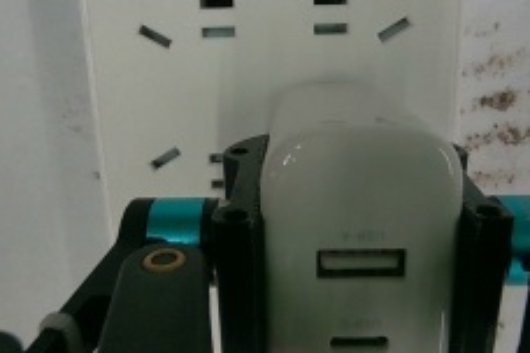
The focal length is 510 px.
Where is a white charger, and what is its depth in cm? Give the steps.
Location: (361, 179)
Edge pixels: (266, 254), (452, 254)
Size in the image = 452 - 266 = 186 px
Real size ~ 3.0 cm
Distance from the camera = focal length * real size / size in the image = 510 * 3.0 / 186 = 8.2 cm
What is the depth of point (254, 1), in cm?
11.1
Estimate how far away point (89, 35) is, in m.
0.113
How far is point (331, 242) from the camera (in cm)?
7.9
